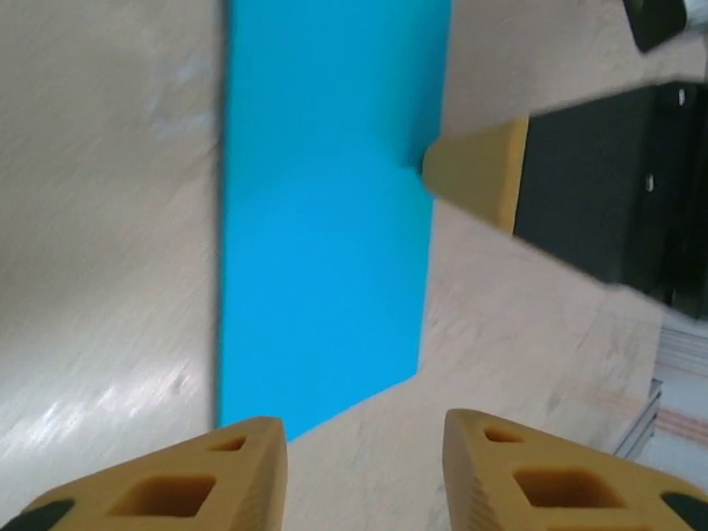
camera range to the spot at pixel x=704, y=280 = 0.143 metres
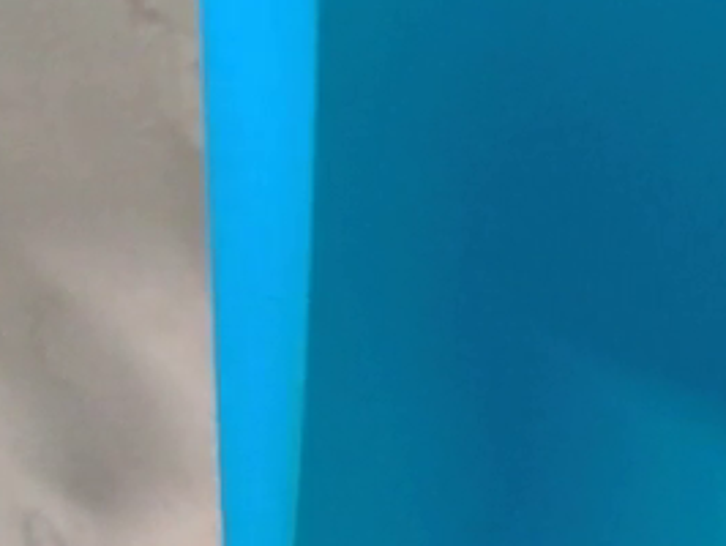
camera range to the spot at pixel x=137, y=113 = 0.184 metres
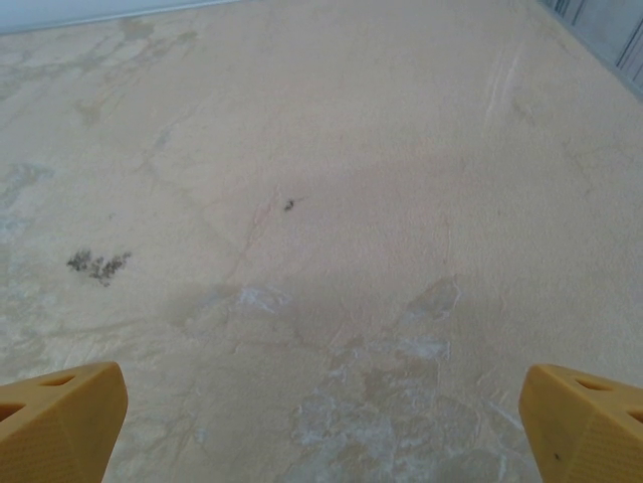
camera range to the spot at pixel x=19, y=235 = 0.210 metres
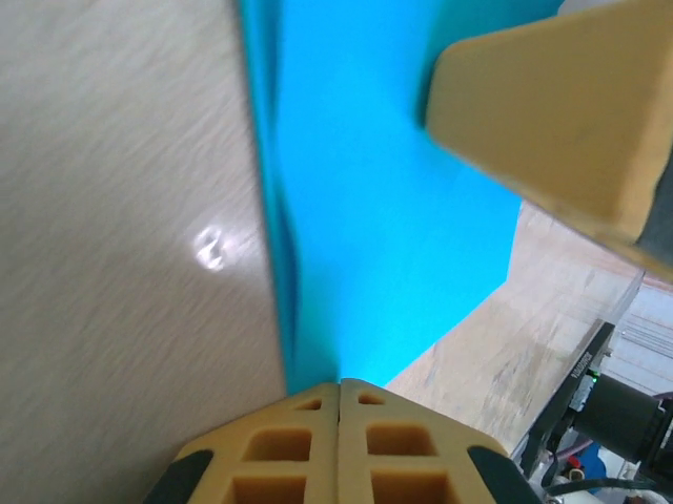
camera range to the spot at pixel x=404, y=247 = 0.094 metres
